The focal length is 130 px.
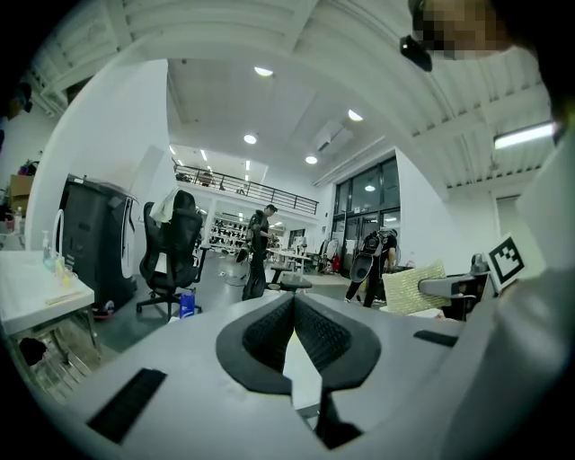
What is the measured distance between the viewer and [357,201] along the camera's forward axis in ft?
16.73

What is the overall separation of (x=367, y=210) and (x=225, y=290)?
4.88 metres

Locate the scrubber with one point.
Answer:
[412,288]

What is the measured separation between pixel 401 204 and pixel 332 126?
10.695 ft

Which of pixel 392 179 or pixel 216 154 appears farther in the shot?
pixel 216 154

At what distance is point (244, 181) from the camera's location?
574.6cm

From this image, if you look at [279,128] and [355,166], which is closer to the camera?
[279,128]

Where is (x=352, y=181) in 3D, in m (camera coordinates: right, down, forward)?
(2.765, -2.100, 5.546)

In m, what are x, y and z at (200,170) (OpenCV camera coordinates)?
(-3.907, -2.573, 5.023)

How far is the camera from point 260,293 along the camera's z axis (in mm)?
938

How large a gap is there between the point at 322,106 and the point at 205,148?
510.1cm

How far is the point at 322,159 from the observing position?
549.0cm

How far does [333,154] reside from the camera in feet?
16.64

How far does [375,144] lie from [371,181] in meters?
1.41

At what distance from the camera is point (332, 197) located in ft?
20.61

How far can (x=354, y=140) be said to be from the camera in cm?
415.4

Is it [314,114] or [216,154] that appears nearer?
[314,114]

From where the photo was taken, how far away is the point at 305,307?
9.1 centimetres
